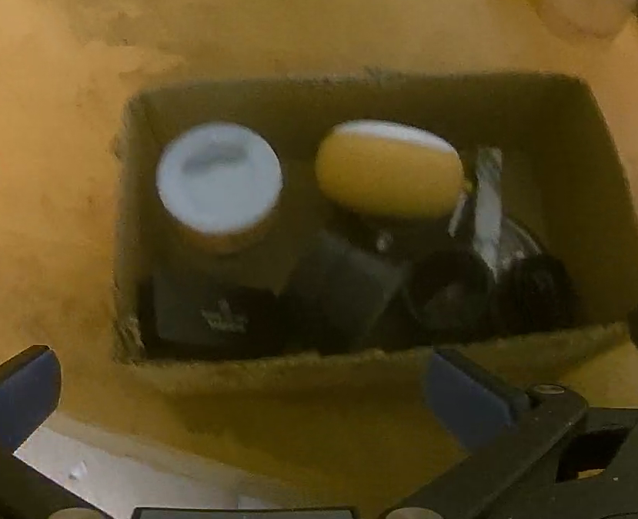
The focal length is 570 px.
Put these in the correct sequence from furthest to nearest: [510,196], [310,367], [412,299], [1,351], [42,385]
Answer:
[510,196], [1,351], [412,299], [310,367], [42,385]

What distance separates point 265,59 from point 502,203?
17.5 cm

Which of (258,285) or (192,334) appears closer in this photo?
(192,334)

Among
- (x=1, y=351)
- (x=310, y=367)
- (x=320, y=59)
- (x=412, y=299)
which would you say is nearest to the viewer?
(x=310, y=367)

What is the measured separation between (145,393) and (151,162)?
114 mm

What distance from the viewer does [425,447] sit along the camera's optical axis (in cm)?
26.9

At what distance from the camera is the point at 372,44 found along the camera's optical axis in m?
0.366

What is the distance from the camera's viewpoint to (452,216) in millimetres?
271

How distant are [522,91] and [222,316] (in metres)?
0.189

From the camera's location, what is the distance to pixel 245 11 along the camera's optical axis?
37.2 centimetres

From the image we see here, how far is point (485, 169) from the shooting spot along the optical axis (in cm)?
30.2

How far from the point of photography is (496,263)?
0.281m

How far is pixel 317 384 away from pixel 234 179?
0.098 meters

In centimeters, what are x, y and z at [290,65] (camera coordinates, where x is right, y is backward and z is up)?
(-1.7, -35.4, 12.5)

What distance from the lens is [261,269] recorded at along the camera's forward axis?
0.920 feet

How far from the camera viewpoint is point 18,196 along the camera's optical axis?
0.306m

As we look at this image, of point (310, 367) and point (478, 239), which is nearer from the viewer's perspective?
point (310, 367)

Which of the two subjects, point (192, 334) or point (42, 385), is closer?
point (42, 385)

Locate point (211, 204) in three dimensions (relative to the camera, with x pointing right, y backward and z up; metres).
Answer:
(-0.046, -0.240, 0.023)

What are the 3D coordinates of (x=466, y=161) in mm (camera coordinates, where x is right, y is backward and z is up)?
(86, -319, 55)

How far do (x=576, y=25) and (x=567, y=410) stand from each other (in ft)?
1.212

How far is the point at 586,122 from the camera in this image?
10.59 inches
